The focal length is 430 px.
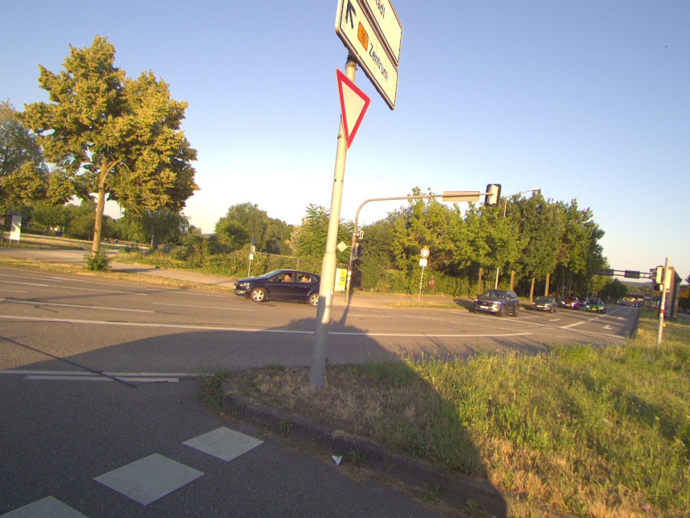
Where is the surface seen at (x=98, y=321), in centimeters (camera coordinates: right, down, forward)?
(-488, 119, 836)

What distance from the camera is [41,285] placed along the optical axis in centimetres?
1334

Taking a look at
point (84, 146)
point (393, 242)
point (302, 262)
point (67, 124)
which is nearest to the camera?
point (67, 124)

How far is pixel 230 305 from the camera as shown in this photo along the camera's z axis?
14.5m

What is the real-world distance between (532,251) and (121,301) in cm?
3651

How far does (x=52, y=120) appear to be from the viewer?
739 inches

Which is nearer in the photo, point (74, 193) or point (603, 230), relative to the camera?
point (74, 193)

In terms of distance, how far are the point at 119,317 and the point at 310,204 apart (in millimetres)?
24474

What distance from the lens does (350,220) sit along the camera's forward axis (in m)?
33.8

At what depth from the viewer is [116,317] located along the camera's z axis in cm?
904

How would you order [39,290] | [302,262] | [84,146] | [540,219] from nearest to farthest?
1. [39,290]
2. [84,146]
3. [302,262]
4. [540,219]

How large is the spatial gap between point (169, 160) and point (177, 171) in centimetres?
140

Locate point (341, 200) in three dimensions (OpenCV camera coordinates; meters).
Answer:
(-0.04, -0.63, 4.87)

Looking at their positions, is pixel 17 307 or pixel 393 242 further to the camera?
pixel 393 242

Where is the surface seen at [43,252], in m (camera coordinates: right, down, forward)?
(-19.89, -0.41, 27.97)

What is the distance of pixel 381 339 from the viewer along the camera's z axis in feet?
34.9

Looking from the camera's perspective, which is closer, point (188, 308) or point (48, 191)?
point (188, 308)

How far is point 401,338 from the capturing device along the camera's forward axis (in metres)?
11.2

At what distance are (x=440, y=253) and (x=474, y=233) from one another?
3.45 metres

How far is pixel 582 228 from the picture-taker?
55022mm

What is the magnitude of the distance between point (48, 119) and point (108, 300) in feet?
38.6

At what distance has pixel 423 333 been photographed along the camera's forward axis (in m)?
12.9

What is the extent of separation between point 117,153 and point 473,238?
82.4 feet
